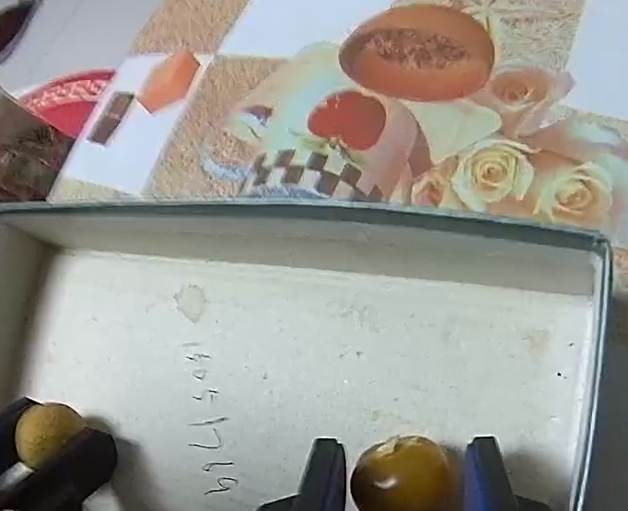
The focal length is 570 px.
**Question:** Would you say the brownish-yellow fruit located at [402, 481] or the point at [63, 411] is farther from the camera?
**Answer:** point at [63, 411]

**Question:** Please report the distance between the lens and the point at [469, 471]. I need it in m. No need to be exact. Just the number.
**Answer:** 0.10

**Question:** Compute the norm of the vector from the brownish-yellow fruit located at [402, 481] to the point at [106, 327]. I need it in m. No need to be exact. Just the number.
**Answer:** 0.12

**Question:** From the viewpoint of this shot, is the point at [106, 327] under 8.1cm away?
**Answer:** Nope.

